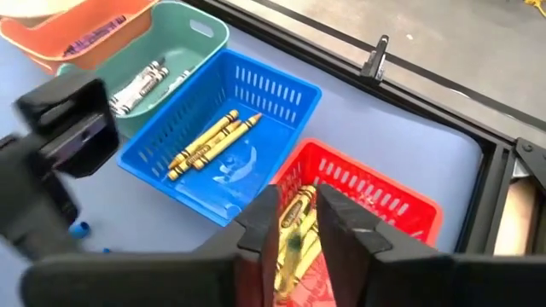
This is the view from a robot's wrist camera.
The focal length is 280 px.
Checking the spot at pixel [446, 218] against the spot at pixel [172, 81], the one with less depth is the spot at pixel [446, 218].
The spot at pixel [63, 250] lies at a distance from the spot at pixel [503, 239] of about 32.2 cm.
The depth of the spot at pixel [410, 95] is 31.8 cm.
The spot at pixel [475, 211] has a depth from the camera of 25.0 cm.
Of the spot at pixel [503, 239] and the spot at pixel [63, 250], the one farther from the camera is the spot at pixel [503, 239].
